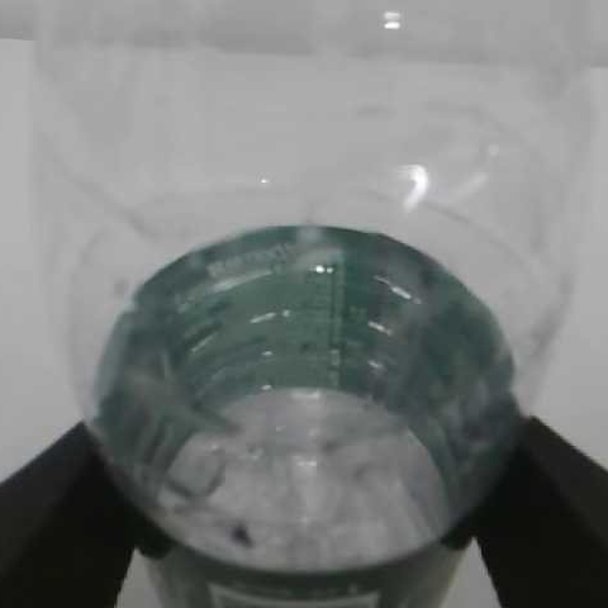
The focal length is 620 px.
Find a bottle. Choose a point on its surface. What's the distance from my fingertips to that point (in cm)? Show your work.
Where the fingertips would meet: pixel (303, 411), depth ≈ 12.1 cm
Bottle: pixel (310, 208), depth ≈ 25.2 cm
Ahead = object depth - fingertip depth = 25.2 - 12.1 = 13.1 cm
Right of the fingertips ≈ 0.2 cm
Down from the fingertips ≈ -5.5 cm
Distance = √(ahead² + right² + down²) = √(13.1² + 0.2² + (-5.5)²) = 14.2 cm
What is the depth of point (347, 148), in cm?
28.5
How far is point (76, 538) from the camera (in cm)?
8.5
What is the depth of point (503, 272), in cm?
22.6
